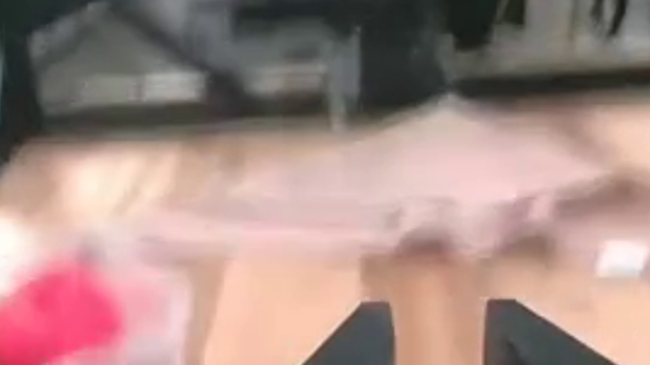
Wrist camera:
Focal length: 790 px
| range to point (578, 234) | 519 millimetres |
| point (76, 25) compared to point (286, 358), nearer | Point (286, 358) |
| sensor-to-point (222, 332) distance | 458 millimetres |
